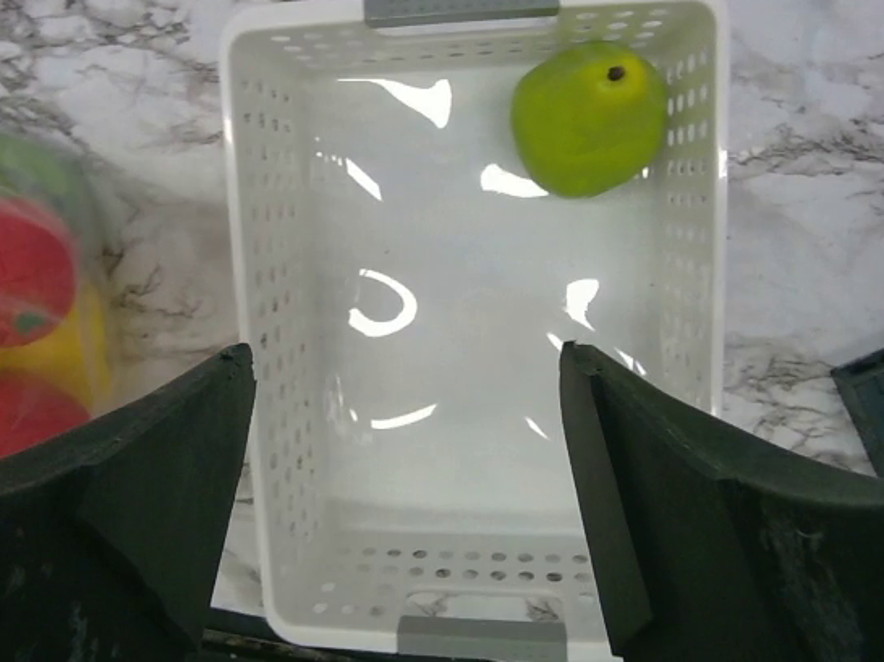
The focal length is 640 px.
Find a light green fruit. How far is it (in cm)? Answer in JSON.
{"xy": [588, 110], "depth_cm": 25.7}
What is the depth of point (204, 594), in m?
0.116
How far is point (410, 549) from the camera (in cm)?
36.1
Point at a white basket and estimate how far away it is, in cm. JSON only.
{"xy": [413, 285], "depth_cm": 35.7}
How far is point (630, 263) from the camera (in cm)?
34.1
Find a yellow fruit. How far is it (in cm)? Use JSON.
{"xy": [67, 358], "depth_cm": 31.4}
